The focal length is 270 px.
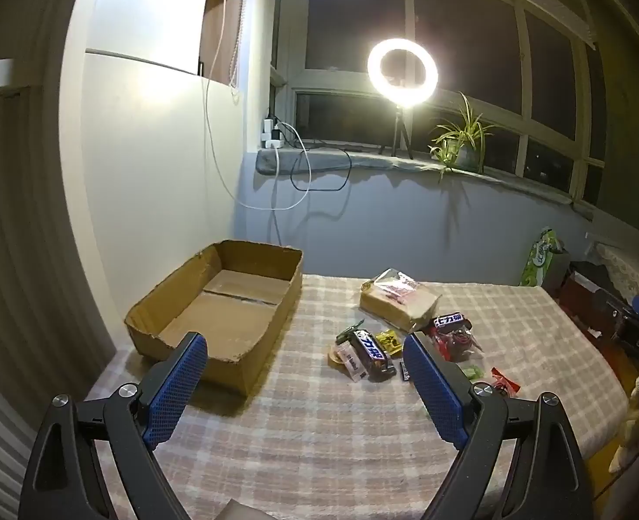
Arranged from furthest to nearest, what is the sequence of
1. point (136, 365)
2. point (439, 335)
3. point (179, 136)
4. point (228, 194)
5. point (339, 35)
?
point (339, 35)
point (228, 194)
point (179, 136)
point (439, 335)
point (136, 365)

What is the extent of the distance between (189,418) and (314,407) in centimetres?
13.2

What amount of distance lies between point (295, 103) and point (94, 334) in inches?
59.78

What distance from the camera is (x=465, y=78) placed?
1.209 meters

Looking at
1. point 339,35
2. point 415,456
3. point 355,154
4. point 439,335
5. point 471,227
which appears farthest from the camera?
point 339,35

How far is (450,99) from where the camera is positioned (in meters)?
1.281

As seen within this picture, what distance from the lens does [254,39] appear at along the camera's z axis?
2.118ft

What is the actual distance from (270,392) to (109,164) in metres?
0.344

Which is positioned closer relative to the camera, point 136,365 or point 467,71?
point 136,365

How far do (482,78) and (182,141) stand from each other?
1786mm

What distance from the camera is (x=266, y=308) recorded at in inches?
15.60

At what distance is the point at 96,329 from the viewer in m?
0.254

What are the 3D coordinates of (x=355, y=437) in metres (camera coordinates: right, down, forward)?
(0.037, 0.172, 0.220)

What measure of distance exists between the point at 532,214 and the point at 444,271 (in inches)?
17.84

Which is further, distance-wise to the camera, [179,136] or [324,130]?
[324,130]

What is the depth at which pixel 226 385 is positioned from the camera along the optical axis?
0.246 m

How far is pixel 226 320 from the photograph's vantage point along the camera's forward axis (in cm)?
36.1

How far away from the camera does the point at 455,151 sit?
724 millimetres

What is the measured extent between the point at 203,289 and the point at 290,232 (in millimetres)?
511

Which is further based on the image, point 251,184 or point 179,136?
point 251,184

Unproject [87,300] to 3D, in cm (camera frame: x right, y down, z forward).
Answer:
(-28.5, 5.1, 23.7)

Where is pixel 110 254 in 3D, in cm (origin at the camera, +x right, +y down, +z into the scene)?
(-27.6, -0.7, 27.8)

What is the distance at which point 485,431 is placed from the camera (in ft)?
0.167
